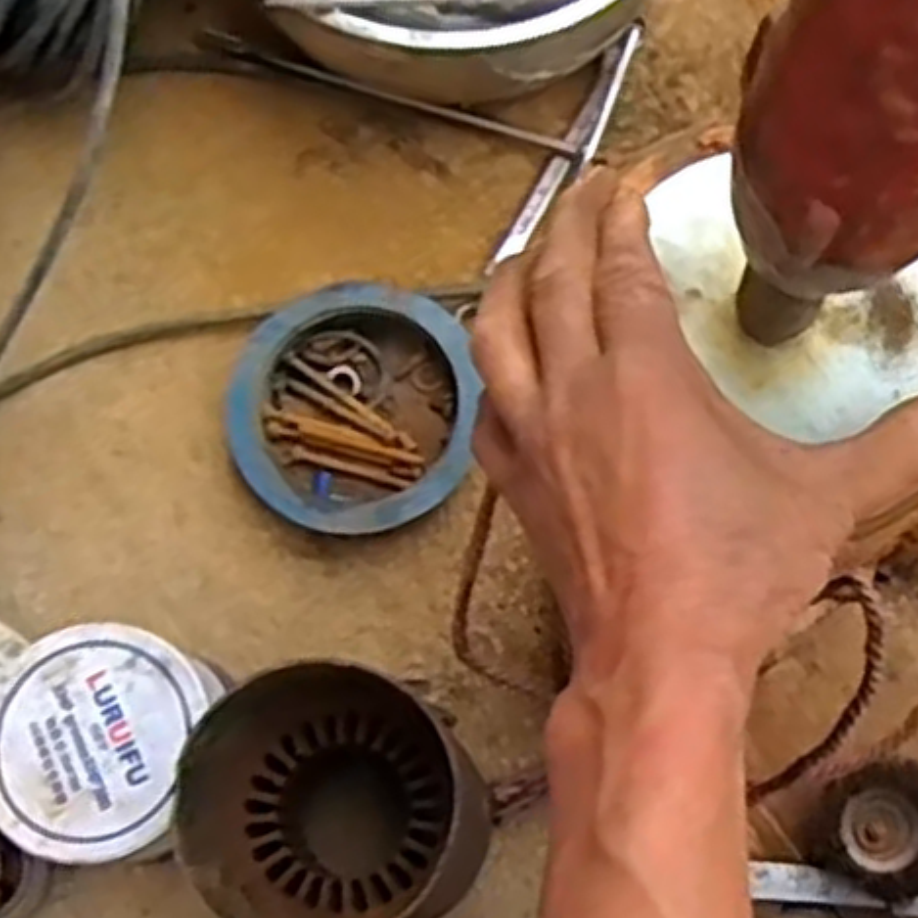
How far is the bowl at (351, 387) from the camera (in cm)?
72.6
